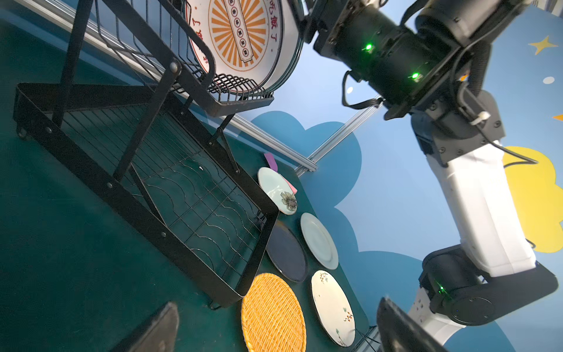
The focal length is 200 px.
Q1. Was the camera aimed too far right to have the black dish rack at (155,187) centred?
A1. Yes

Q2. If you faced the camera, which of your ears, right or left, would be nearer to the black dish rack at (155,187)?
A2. Right

